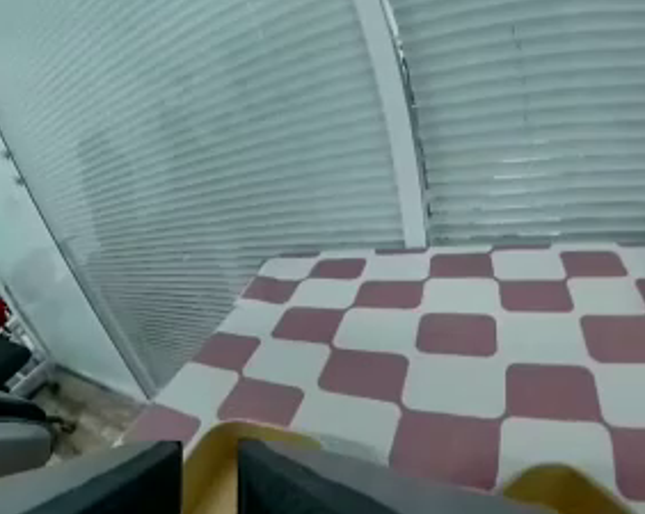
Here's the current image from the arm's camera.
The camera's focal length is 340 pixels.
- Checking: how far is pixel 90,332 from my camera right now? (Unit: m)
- I'd say 1.132 m.
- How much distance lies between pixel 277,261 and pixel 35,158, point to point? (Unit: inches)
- Around 31.6 in, point to point.
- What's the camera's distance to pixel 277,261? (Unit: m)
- That's 0.608 m.
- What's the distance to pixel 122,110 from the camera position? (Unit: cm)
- I'd estimate 60.1 cm.
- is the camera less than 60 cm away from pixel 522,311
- Yes
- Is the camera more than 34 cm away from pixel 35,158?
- Yes
